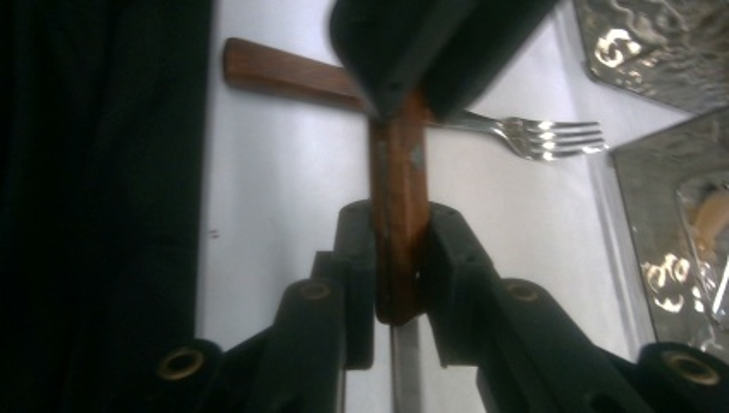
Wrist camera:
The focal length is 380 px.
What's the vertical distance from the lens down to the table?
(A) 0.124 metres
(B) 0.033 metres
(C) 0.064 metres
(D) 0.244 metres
A
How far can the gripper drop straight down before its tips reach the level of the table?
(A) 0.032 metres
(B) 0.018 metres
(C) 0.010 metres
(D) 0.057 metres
A
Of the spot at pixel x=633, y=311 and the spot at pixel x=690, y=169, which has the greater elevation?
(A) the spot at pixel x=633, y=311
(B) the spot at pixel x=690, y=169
B
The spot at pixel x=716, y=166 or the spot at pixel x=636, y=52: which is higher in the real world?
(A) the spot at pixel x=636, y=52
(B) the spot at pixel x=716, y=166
B
